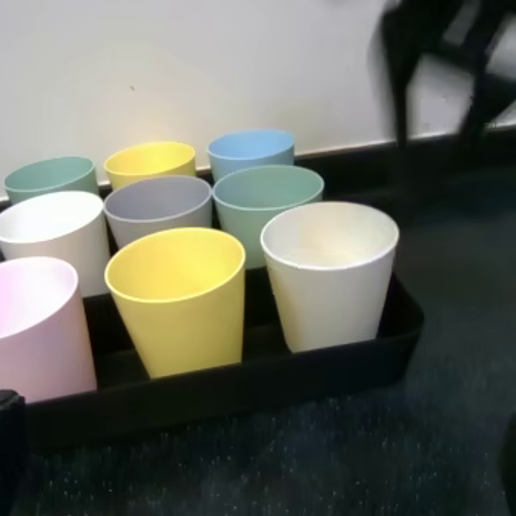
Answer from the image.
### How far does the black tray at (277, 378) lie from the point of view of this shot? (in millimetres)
Around 283 mm.

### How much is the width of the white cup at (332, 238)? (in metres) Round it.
Around 0.07 m.

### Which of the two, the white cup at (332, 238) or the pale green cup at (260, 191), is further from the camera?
The pale green cup.

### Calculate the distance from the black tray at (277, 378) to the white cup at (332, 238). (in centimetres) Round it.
Around 10 cm.

